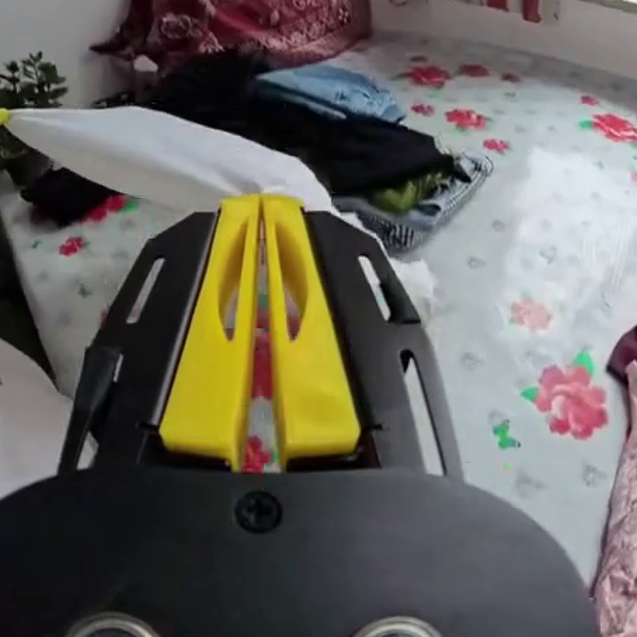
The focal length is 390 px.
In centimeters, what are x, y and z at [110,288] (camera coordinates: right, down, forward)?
(-46.9, -5.1, 81.4)

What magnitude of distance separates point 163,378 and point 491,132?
4.108ft

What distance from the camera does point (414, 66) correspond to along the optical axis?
1352 millimetres

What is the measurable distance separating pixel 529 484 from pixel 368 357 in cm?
61.2

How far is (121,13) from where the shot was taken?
119.7 cm

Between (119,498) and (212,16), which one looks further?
(212,16)

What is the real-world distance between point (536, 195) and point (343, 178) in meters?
0.520

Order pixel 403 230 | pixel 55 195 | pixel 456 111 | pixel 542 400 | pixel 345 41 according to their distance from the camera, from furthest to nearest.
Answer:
pixel 345 41, pixel 456 111, pixel 55 195, pixel 403 230, pixel 542 400

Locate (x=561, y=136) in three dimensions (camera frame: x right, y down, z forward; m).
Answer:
(0.776, -0.492, 1.019)

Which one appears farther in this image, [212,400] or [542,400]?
[542,400]

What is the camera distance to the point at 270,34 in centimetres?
129.4

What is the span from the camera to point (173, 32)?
1.153 m

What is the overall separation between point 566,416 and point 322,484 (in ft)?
2.259

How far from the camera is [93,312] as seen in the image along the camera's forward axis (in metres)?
0.774

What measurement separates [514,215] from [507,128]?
0.408 metres

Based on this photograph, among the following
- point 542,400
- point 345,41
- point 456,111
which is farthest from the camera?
point 345,41

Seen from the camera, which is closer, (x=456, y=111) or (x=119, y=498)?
(x=119, y=498)

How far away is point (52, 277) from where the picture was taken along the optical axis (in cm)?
84.1

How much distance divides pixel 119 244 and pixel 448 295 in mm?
776

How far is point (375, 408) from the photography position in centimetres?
7.2

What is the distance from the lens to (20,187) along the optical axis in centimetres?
110.4

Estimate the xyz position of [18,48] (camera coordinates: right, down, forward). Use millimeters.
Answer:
(-1181, -1014, 993)

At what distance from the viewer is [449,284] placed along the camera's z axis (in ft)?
2.510
